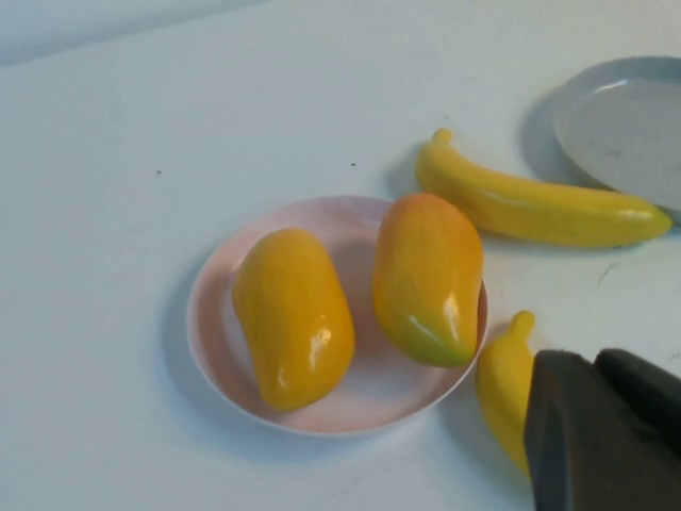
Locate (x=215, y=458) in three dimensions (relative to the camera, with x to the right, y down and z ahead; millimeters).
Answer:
(-67, 107, 357)

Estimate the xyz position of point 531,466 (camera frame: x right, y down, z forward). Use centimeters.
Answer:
(3.4, 3.5, 11.2)

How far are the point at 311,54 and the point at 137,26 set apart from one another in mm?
186

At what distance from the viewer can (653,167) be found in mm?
453

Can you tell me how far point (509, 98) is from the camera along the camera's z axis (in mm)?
523

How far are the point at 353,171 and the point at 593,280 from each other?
0.615ft

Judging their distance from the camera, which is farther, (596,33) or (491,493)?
(596,33)

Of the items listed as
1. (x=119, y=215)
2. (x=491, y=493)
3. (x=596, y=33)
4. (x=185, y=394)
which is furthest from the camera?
(x=596, y=33)

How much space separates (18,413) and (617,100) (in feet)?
1.551

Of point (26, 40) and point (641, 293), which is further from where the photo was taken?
point (26, 40)

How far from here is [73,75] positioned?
23.79 inches

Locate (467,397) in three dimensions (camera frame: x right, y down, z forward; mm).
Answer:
(74, 76, 366)

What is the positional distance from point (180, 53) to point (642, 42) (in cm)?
41.2

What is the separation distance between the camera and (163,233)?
467 millimetres

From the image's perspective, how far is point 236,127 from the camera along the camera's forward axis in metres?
0.535

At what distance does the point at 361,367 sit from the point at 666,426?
299 mm

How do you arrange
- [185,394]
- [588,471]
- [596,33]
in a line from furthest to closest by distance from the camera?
[596,33] → [185,394] → [588,471]

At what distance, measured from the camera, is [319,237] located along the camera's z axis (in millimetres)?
444

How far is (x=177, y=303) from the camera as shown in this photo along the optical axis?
1.399 ft

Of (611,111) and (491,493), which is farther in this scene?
(611,111)

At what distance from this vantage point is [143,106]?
0.564 meters

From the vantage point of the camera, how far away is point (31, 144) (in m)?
0.545

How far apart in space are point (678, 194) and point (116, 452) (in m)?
0.391
